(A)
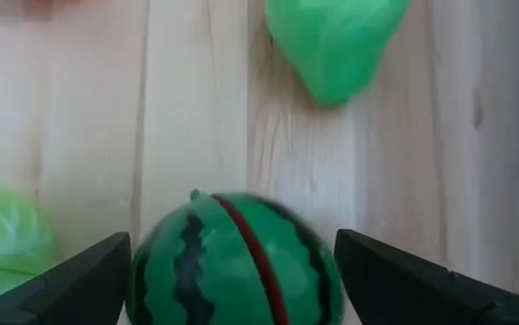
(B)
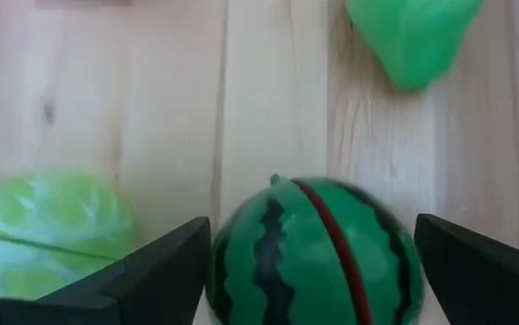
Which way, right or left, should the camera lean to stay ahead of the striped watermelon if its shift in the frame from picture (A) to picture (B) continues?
Right.

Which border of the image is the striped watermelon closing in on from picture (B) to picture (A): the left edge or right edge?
Left edge.

